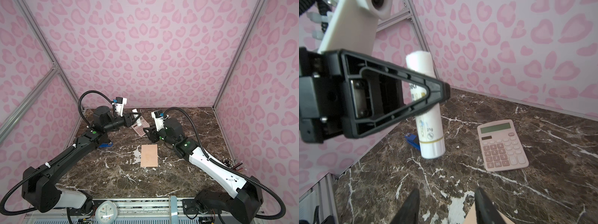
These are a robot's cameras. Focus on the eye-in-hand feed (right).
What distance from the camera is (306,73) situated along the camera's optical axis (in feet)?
0.272

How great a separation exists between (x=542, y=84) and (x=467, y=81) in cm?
34.5

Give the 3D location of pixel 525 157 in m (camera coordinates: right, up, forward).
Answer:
(0.220, -0.121, 0.363)

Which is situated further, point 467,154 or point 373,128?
point 467,154

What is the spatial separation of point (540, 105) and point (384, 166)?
659 millimetres

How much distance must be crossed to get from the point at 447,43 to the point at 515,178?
0.599 metres

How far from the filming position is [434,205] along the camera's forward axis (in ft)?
1.171

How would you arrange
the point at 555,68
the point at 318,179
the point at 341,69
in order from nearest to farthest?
1. the point at 341,69
2. the point at 555,68
3. the point at 318,179

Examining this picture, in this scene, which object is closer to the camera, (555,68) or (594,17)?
(594,17)

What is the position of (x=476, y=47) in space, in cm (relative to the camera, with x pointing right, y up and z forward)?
(12.0, 26.0, 54.5)

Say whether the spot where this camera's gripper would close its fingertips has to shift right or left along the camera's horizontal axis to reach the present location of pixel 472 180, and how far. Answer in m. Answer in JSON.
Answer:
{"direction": "right", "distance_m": 0.075}

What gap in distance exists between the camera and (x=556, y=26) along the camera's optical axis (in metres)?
0.352

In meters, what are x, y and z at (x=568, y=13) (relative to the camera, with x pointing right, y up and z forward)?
(0.304, 0.235, 0.326)

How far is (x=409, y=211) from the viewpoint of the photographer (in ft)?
0.221

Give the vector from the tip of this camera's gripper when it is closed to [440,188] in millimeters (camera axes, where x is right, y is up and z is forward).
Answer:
(-22, -169, 291)

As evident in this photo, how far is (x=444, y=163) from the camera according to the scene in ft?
1.440

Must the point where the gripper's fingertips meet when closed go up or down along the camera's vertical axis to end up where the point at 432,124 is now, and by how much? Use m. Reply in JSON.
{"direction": "up", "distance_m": 0.039}

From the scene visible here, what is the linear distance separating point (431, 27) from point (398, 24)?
16.1 centimetres

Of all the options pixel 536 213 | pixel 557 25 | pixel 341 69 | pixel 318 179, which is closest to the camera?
pixel 341 69

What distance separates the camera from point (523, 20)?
0.390m

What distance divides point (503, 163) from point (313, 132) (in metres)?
0.399

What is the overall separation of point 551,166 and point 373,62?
45.0 centimetres

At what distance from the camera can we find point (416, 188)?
1.330ft

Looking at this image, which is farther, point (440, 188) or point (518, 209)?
point (440, 188)

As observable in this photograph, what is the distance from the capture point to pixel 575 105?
1.424 feet

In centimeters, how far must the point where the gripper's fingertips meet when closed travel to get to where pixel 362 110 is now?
8.5

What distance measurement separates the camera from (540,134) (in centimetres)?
41.0
